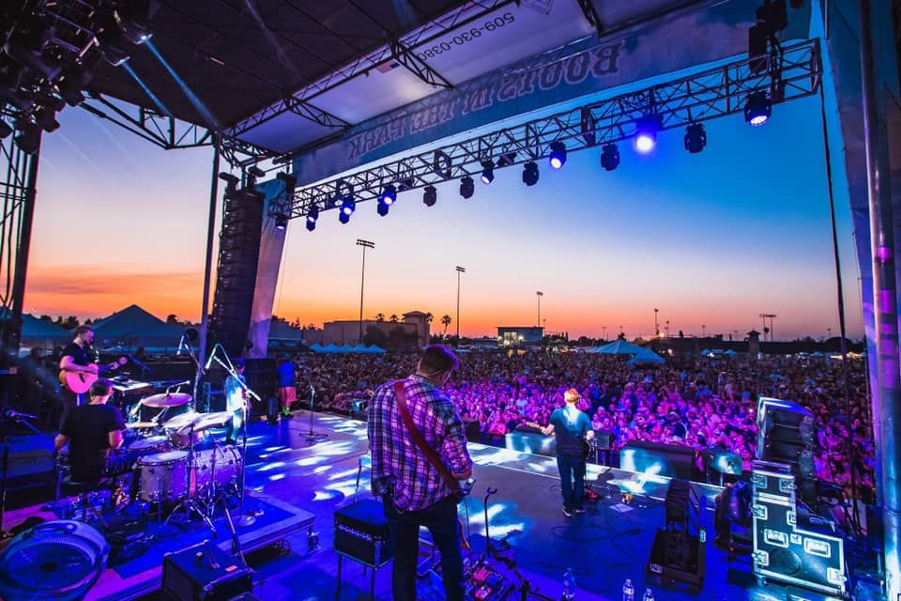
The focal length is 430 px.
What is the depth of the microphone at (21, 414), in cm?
365.6
